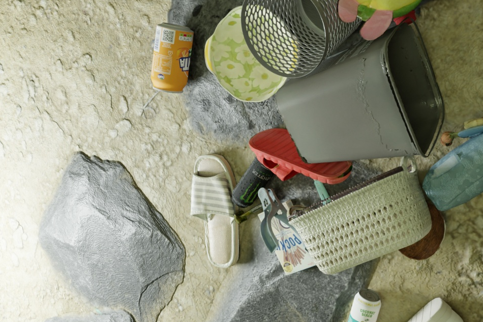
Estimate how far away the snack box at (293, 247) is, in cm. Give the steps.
Opposite edges: (282, 201), (304, 269)
Actual size across the view ≈ 15.5 cm
Size in pixels = √((304 - 282)² + (269 - 201)²) = 71 px
Focal length ≈ 470 px
Depth = focal length · actual size / size in pixels = 470 · 15.5 / 71 = 102.6 cm
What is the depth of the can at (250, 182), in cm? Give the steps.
Opposite edges: (264, 166), (236, 205)
Actual size across the view ≈ 10.3 cm
Size in pixels = √((264 - 236)² + (205 - 166)²) = 48 px
Depth = focal length · actual size / size in pixels = 470 · 10.3 / 48 = 100.9 cm
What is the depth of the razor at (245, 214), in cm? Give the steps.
Opposite edges: (236, 219), (262, 205)
Actual size across the view ≈ 6.6 cm
Size in pixels = √((262 - 236)² + (219 - 205)²) = 30 px
Depth = focal length · actual size / size in pixels = 470 · 6.6 / 30 = 103.4 cm
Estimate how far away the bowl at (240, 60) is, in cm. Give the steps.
Opposite edges: (218, 22), (267, 99)
Actual size across the view ≈ 18.5 cm
Size in pixels = √((267 - 218)² + (99 - 22)²) = 91 px
Depth = focal length · actual size / size in pixels = 470 · 18.5 / 91 = 95.5 cm
